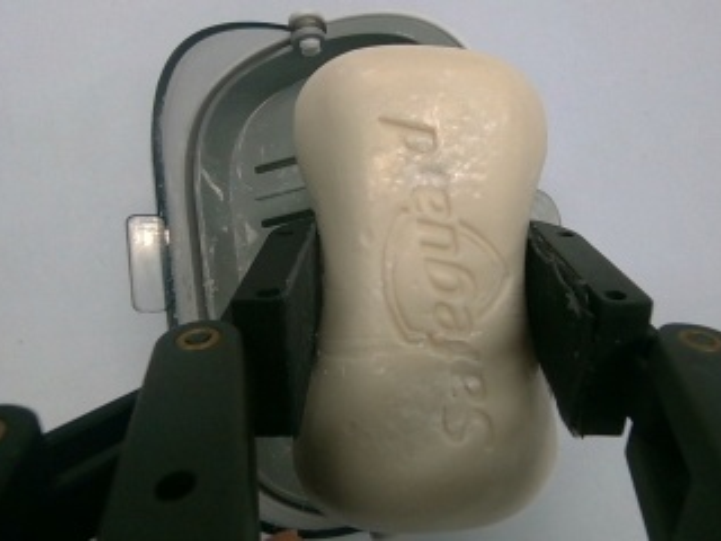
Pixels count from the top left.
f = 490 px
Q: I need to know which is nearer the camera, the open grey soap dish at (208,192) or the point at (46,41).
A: the open grey soap dish at (208,192)
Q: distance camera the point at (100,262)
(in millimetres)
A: 158mm
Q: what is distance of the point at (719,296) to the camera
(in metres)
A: 0.164m
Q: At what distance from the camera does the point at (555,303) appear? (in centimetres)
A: 8.4cm
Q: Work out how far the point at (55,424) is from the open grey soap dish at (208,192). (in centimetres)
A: 8.5cm
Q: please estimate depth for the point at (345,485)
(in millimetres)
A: 85mm
